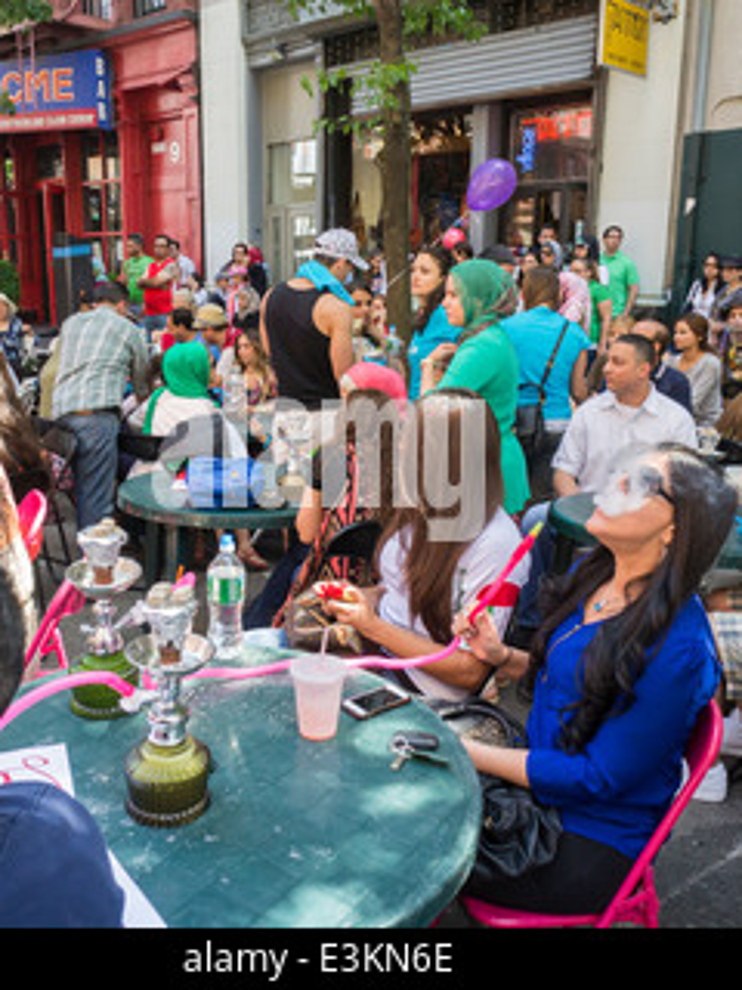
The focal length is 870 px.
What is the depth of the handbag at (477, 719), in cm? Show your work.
Opposite edges: (434, 711), (521, 723)
True span ≈ 24.4 cm
Apparent span = √((521 - 434)² + (723 - 711)²) = 88 px
Distance = focal length × true span / apparent span = 870 × 24.4 / 88 = 241.2 cm
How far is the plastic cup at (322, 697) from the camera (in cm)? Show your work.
Opposite edges: (318, 654), (318, 741)
True span ≈ 20.2 cm
Apparent span = 741 - 654 = 87 px
Distance = focal length × true span / apparent span = 870 × 20.2 / 87 = 202.0 cm
